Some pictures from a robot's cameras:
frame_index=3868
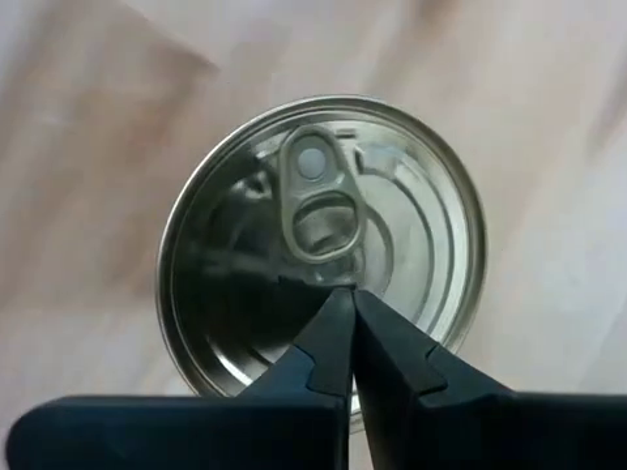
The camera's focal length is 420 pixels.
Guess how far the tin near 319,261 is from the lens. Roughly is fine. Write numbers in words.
fourteen centimetres
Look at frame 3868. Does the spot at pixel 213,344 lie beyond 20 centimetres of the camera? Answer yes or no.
no
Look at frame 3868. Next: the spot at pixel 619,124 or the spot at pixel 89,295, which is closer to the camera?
the spot at pixel 89,295
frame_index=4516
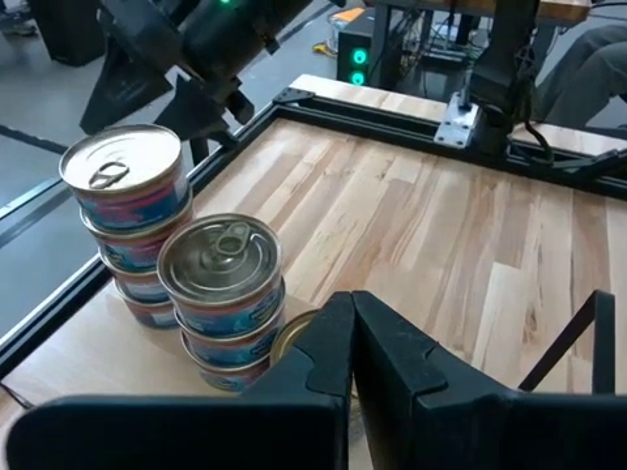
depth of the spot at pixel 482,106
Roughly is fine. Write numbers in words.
sixty-three centimetres
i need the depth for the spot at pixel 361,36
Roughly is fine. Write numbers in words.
two hundred twenty centimetres
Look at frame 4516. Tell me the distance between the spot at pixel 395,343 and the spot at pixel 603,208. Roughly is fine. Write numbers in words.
sixty-seven centimetres
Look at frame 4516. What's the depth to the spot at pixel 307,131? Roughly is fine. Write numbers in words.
seventy-six centimetres
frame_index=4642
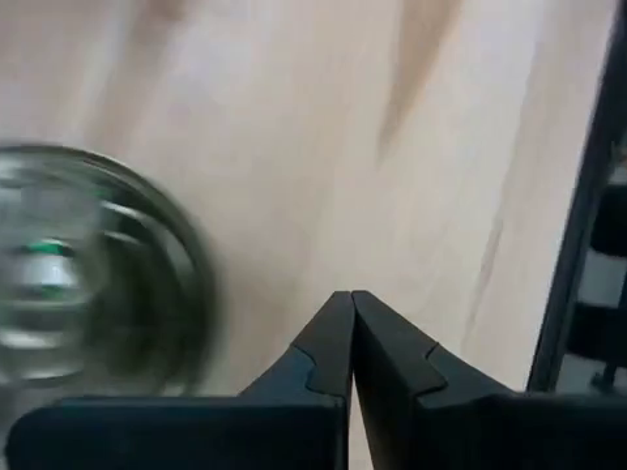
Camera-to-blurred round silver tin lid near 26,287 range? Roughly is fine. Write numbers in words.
thirteen centimetres
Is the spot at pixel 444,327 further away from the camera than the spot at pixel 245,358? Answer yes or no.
yes
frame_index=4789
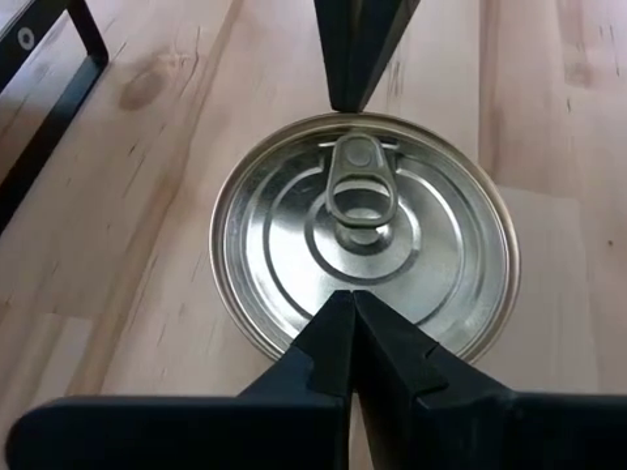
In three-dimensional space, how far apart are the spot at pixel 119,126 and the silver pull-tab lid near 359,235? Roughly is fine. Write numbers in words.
twelve centimetres
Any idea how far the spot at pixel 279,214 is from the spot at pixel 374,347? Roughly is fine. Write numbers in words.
five centimetres
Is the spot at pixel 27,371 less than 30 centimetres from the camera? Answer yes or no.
yes
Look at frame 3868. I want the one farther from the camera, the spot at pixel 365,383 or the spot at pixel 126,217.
the spot at pixel 126,217
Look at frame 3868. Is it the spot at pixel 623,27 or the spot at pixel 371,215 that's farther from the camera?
the spot at pixel 623,27
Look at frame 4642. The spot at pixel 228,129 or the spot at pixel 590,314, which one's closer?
the spot at pixel 228,129
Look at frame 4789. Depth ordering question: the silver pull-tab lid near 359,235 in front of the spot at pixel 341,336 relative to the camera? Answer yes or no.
no
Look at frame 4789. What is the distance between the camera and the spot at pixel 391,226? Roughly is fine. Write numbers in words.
twelve centimetres
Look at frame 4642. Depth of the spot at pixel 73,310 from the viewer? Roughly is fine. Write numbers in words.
fourteen centimetres
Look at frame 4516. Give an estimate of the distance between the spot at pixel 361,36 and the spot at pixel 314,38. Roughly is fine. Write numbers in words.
one hundred fifty-eight centimetres
